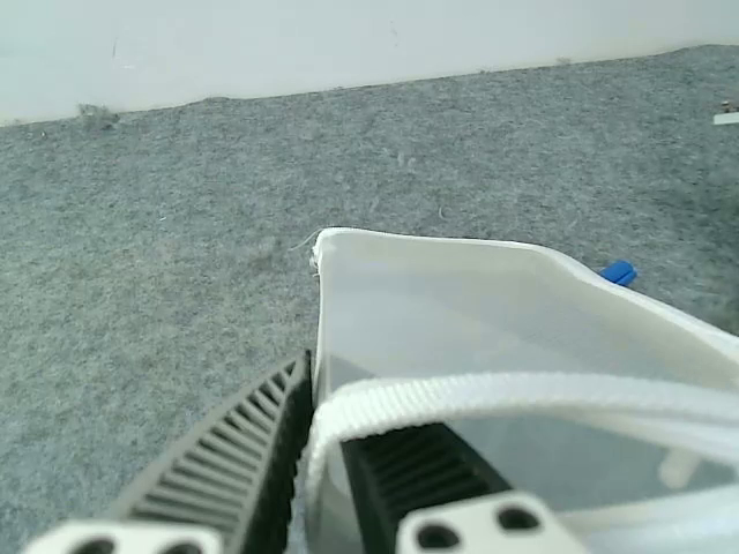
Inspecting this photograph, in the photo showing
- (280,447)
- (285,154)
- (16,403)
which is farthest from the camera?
(285,154)

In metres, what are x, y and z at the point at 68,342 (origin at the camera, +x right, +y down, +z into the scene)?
(-0.158, 0.032, 0.276)

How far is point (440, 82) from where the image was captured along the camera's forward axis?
40.6 centimetres

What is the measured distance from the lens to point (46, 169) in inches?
14.95

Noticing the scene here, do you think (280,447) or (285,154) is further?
(285,154)

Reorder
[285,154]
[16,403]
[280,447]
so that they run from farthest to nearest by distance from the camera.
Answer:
[285,154], [16,403], [280,447]

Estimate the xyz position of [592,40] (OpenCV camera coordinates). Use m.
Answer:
(0.172, -0.184, 0.400)

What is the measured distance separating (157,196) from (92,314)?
97mm

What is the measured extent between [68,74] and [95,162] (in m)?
0.10

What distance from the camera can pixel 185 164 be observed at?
0.37 m

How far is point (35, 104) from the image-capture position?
43.5cm

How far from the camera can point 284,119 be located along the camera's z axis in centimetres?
39.0

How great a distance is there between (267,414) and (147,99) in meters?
0.40

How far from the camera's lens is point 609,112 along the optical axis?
362 mm

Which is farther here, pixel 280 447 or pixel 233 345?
pixel 233 345

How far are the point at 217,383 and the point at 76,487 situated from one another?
0.07 metres

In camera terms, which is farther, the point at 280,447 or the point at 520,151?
the point at 520,151

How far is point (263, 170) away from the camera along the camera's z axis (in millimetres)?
357

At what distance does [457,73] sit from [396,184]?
5.41 inches

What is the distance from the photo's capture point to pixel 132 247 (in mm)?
319

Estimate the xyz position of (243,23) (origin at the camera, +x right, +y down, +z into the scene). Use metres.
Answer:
(-0.096, -0.199, 0.403)

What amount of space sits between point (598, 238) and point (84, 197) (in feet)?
1.08

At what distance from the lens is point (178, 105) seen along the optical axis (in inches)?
16.75
